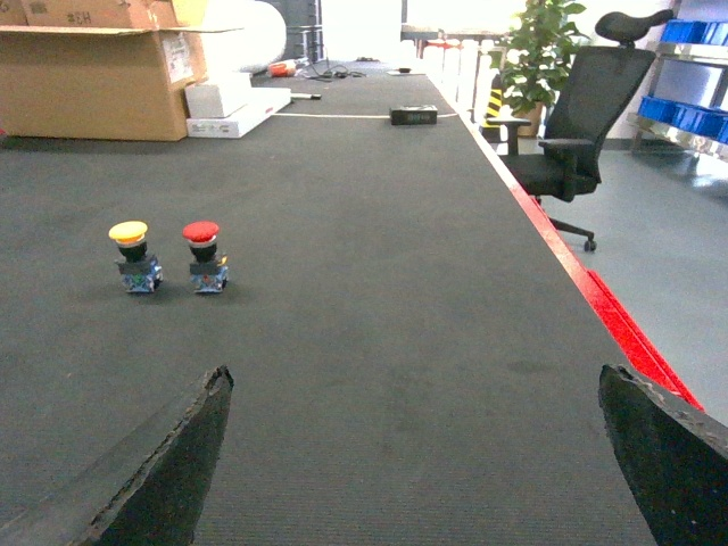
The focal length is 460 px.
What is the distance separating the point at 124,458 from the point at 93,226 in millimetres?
748

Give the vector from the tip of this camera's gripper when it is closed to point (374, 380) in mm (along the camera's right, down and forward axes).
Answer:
(-7, 64, 312)

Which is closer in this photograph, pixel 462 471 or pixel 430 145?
pixel 462 471

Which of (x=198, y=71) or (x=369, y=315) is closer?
(x=369, y=315)

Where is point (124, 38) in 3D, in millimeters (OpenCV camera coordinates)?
(-551, -548, 1014)

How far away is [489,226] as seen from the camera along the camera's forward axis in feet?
2.383

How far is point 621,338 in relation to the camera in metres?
0.478

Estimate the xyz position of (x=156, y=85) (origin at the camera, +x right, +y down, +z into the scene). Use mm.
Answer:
(-505, -464, 1067)

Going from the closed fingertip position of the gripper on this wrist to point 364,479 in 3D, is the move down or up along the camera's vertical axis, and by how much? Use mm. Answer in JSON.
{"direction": "down", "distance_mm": 117}

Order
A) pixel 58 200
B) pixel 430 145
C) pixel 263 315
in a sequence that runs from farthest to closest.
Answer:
pixel 430 145 > pixel 58 200 > pixel 263 315

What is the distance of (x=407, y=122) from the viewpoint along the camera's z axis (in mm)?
1323

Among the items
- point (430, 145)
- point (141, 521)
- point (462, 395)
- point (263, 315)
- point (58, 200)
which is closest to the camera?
point (141, 521)

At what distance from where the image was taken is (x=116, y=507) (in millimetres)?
62

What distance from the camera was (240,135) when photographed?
1176 mm

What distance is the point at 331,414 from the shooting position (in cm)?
37.7

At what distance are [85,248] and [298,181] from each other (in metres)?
0.398

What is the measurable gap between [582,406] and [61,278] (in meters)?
0.596

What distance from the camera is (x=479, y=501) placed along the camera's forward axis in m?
0.315

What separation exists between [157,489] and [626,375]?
3.74 inches

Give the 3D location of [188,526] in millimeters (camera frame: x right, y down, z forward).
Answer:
(-34, 45, 84)

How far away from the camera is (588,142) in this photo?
1.940 metres

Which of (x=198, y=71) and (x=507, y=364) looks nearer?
(x=507, y=364)

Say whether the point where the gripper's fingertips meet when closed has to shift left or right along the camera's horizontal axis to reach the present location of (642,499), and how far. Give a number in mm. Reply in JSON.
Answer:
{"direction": "right", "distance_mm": 42}

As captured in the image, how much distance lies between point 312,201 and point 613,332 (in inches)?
20.45

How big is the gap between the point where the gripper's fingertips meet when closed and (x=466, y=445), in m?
0.279

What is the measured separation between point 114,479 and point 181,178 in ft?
3.085

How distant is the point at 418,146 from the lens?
1.122 m
